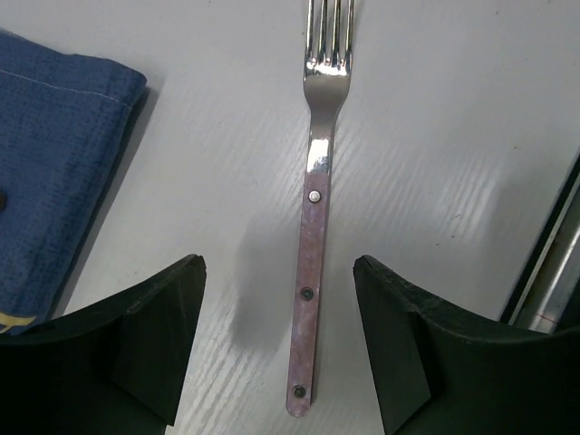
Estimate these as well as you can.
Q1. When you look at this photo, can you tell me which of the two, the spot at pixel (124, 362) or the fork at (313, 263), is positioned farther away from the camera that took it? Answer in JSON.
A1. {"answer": "fork at (313, 263)"}

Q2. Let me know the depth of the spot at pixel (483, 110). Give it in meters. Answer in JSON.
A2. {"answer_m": 0.168}

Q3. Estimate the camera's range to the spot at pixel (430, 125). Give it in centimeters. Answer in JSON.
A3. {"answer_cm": 17.1}

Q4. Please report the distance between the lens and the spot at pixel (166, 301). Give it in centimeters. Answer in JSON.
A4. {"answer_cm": 11.2}

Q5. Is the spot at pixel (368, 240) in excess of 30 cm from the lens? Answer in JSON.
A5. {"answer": false}

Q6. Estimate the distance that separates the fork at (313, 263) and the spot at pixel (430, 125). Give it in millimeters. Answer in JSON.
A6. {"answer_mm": 88}

